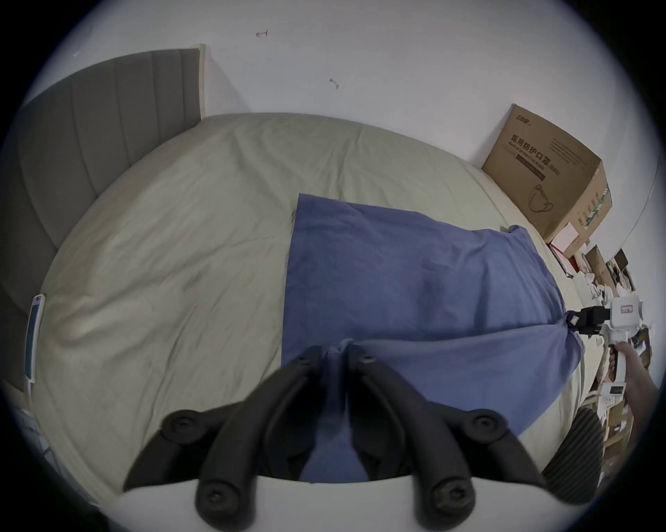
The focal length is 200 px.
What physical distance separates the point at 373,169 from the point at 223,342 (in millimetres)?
405

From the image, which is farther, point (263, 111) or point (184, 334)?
point (263, 111)

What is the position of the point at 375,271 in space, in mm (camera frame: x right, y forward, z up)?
(45, 208, -4)

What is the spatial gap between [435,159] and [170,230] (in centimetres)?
80.2

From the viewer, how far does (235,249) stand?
19.5cm

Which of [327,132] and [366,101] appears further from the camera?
[366,101]

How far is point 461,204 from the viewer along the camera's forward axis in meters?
0.389

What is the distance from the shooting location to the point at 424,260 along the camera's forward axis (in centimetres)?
23.2

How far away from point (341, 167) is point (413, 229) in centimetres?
19.6

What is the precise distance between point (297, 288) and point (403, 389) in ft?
0.445

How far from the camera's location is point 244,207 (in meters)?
0.237

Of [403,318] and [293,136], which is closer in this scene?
[403,318]

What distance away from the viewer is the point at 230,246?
0.196m

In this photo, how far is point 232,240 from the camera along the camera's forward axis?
20.1 centimetres

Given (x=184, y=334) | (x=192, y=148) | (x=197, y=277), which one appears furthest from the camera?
(x=192, y=148)

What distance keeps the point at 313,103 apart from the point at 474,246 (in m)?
0.836

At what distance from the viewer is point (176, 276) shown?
0.161 m

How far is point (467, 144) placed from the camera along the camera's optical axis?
77.0 centimetres

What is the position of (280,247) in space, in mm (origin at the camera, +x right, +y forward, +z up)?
(-57, 207, 21)

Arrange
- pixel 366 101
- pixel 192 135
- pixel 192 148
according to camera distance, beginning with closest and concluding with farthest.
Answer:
pixel 192 148
pixel 192 135
pixel 366 101

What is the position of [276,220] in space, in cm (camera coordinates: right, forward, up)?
(-6.9, 23.1, 5.7)

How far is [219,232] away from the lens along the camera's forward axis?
0.670ft

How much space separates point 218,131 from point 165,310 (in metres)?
0.579
